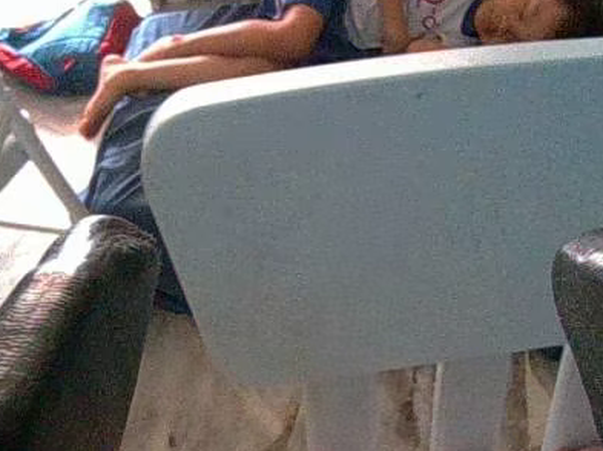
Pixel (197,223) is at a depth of 31 cm.
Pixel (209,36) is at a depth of 100 cm.
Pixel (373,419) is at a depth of 42 cm.
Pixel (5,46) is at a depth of 138 cm.
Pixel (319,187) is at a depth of 31 cm.
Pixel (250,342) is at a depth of 36 cm.
